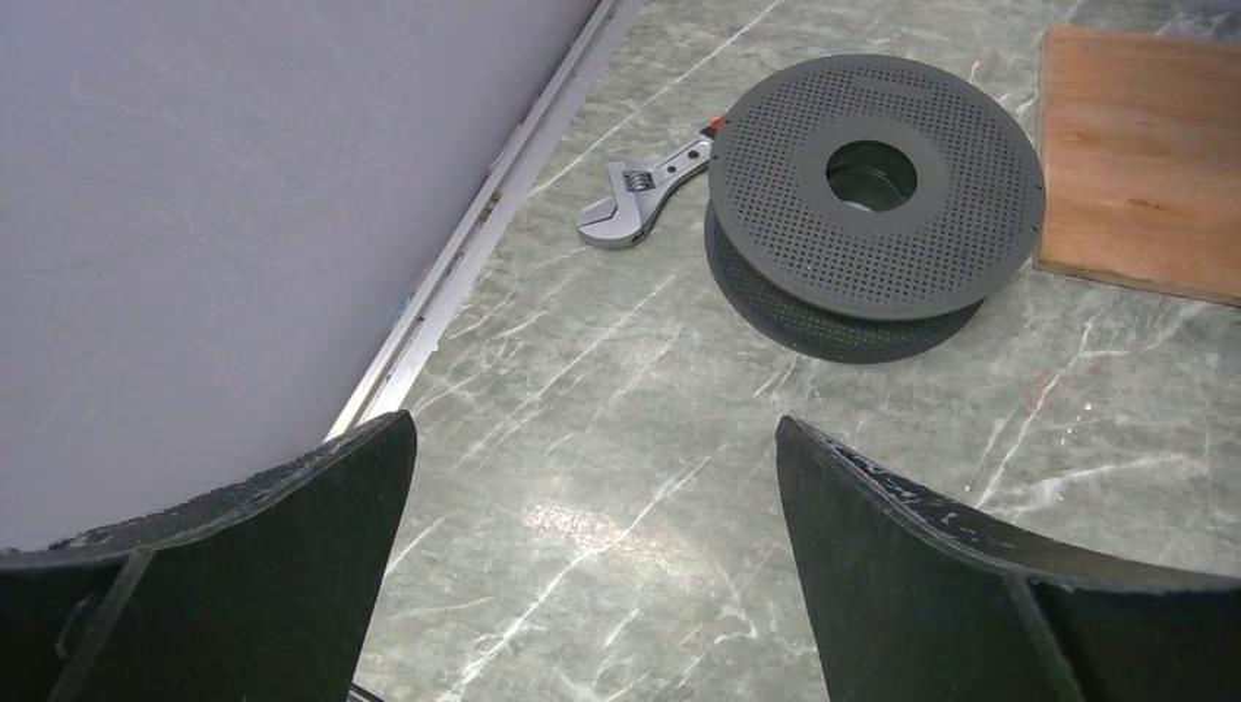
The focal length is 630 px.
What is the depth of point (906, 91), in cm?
40.7
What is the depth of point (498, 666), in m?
0.353
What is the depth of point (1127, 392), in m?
0.386
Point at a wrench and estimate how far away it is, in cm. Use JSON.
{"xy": [613, 220], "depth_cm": 44.9}
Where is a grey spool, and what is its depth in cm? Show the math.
Position in the image: (864, 130)
Endpoints: (710, 187), (1042, 187)
Size in pixels = 1042 − 710 = 332 px
Actual size ≈ 19.8 cm
Distance = focal length × actual size ÷ size in pixels = 630 × 19.8 ÷ 332 = 37.6 cm
